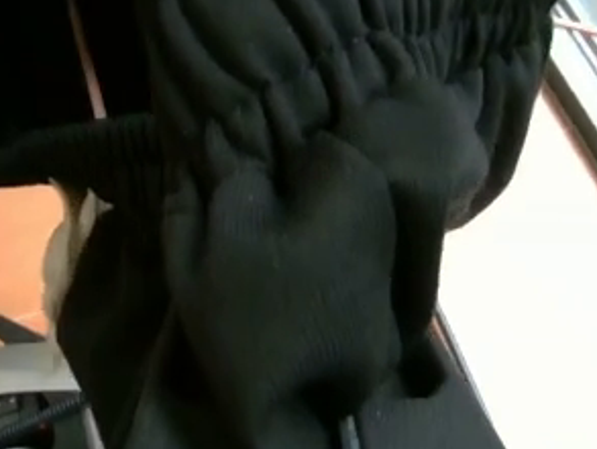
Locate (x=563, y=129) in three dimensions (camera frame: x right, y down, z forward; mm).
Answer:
(532, -192, 1398)

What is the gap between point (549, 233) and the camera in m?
1.316

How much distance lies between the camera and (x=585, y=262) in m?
1.292

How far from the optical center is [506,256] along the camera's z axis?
1.300 meters

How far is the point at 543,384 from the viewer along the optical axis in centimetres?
121.3

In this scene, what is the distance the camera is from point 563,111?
141.9 cm

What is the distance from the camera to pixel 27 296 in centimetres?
125.9

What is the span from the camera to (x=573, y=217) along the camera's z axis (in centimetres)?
132.7

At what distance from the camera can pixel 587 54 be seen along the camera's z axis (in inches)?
56.46

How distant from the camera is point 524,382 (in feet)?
3.986
